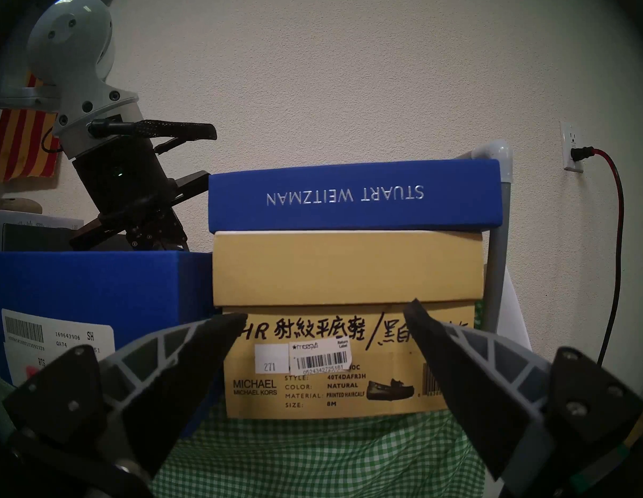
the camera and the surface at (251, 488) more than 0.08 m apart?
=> yes
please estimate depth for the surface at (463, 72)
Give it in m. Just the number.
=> 0.461
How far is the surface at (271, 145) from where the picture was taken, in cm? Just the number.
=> 46.3
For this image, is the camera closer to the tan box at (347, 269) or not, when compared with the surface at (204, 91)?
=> yes
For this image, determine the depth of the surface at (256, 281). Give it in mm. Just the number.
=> 149
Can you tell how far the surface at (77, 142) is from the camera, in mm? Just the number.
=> 144
